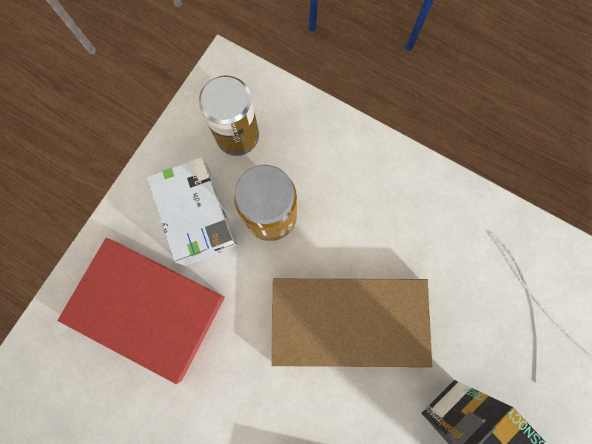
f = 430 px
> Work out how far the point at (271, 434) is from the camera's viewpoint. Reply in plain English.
About 57 cm.
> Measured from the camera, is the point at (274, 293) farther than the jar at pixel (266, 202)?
yes
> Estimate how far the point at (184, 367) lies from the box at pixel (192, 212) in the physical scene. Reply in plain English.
About 20 cm, straight-line.
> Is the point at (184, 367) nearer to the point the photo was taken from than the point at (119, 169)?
yes
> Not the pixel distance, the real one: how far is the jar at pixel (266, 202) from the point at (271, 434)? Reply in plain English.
31 cm or so.
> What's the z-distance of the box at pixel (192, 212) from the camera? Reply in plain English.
Depth: 57 cm.
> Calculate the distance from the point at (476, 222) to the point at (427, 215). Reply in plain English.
Estimated: 7 cm.
